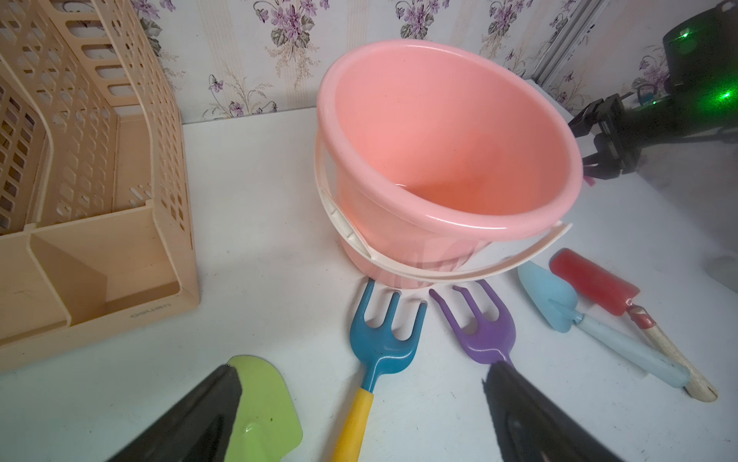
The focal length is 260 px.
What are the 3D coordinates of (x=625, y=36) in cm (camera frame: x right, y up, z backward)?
(56.8, 39.0, -56.3)

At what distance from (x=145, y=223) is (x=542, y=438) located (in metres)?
0.303

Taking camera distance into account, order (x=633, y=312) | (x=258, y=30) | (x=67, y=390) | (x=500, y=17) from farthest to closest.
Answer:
(x=500, y=17)
(x=258, y=30)
(x=633, y=312)
(x=67, y=390)

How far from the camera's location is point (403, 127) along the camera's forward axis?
314 mm

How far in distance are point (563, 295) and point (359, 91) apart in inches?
13.85

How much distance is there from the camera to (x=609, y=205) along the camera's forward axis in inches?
18.24

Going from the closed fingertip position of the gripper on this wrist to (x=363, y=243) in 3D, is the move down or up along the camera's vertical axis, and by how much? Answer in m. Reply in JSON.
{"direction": "up", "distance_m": 0.038}

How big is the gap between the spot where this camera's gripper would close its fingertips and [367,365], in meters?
0.184

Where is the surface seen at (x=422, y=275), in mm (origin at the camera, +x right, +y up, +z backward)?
(46, -35, -206)

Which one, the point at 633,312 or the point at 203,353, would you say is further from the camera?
the point at 633,312

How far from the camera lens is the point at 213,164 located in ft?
1.231

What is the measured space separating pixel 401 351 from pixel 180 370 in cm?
21.4

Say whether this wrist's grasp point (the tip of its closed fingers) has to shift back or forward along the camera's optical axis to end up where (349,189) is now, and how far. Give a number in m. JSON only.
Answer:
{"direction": "forward", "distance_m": 0.112}

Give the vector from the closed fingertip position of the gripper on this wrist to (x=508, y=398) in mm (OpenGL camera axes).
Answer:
(46, 0, 13)

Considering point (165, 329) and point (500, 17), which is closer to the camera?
point (165, 329)

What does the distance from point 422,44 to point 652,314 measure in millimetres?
459

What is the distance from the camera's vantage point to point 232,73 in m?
0.412

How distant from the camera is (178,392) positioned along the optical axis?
0.780 feet

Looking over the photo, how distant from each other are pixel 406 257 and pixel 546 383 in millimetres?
231

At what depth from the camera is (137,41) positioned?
0.298 metres

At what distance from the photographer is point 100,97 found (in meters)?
0.348

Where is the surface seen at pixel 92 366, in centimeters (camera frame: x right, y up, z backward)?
(-25.1, -11.9, -23.8)

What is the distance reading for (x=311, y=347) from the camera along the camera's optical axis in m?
0.274

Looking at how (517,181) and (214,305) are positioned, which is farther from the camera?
(214,305)

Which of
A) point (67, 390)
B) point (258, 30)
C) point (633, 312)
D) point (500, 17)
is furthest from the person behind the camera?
point (500, 17)

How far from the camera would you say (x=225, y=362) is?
255 millimetres

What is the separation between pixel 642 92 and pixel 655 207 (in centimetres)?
26.2
